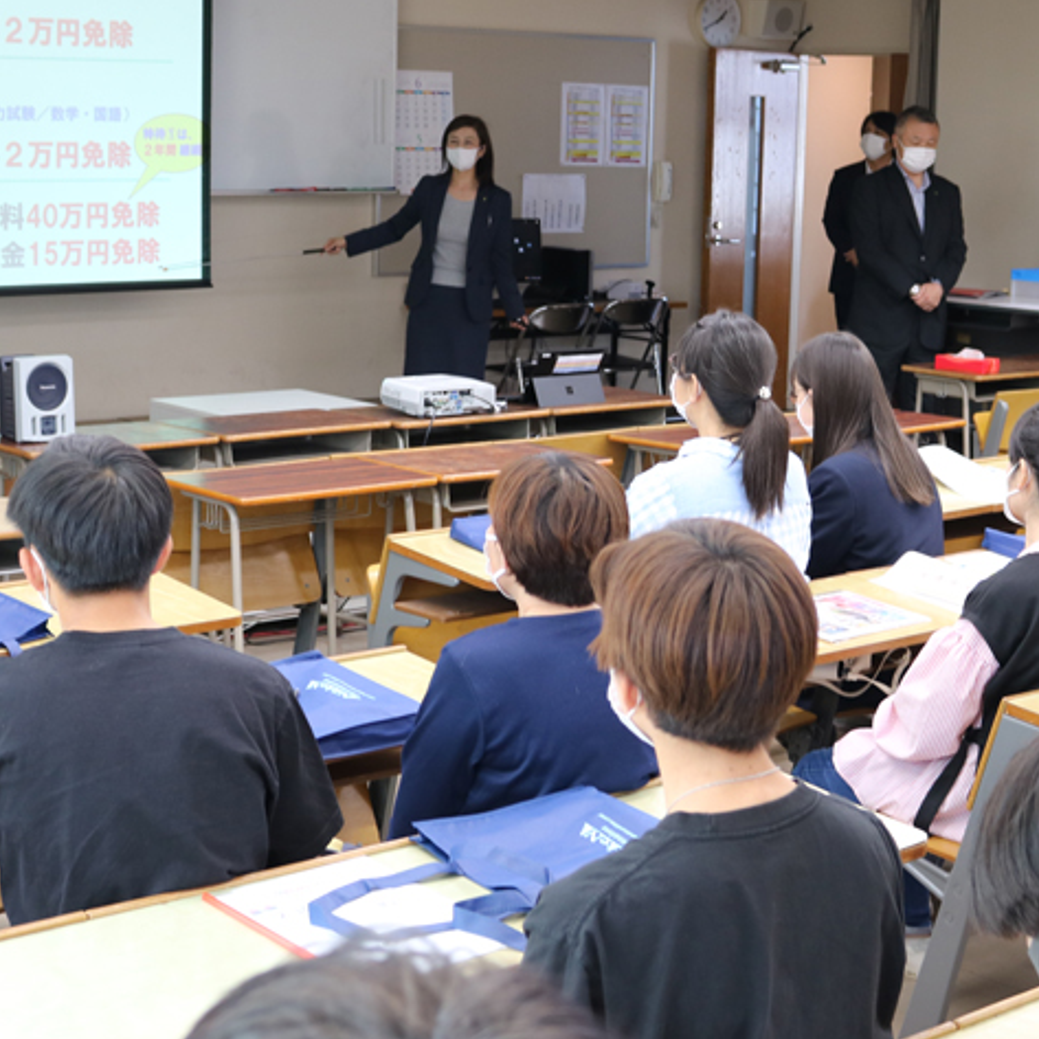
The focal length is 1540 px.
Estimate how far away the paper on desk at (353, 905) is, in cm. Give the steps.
Edge pixels: (205, 894), (472, 897)
Physical size ~ 30.6 cm
Size in the image = sqrt((472 - 205)**2 + (897 - 894)**2) = 267 px
Distance = focal length * physical size / size in the image = 1540 * 30.6 / 267 = 176.5 cm
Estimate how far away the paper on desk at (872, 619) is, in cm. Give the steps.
Edge pixels: (820, 640), (926, 615)
Physical size ~ 22.5 cm
Size in the image = sqrt((926 - 820)**2 + (640 - 615)**2) = 109 px
Distance = focal length * physical size / size in the image = 1540 * 22.5 / 109 = 317.9 cm
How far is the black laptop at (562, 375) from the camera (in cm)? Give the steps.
Edge pixels: (522, 389), (601, 384)
Physical size ~ 30.1 cm
Size in the image = sqrt((601 - 522)**2 + (389 - 384)**2) = 79 px
Distance = focal length * physical size / size in the image = 1540 * 30.1 / 79 = 586.8 cm
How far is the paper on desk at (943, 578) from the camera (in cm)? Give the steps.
Edge pixels: (875, 580), (1010, 559)
Physical size ~ 30.5 cm
Size in the image = sqrt((1010 - 875)**2 + (580 - 559)**2) = 137 px
Distance = focal length * physical size / size in the image = 1540 * 30.5 / 137 = 342.8 cm
